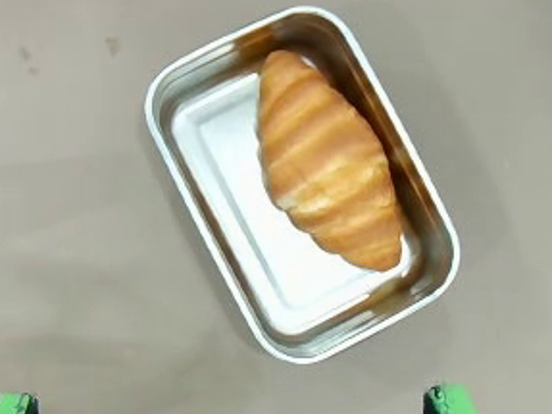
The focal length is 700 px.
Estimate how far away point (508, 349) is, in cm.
42.5
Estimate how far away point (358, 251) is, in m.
0.405
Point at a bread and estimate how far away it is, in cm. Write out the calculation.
Location: (322, 156)
Edges: (299, 56), (348, 260)
Span in pixels = √((348 − 299)² + (260 − 56)²) = 210 px
Actual span ≈ 12.5 cm
Distance = focal length × actual span ÷ span in pixels = 700 × 12.5 ÷ 210 = 41.7 cm
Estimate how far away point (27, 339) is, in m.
0.427
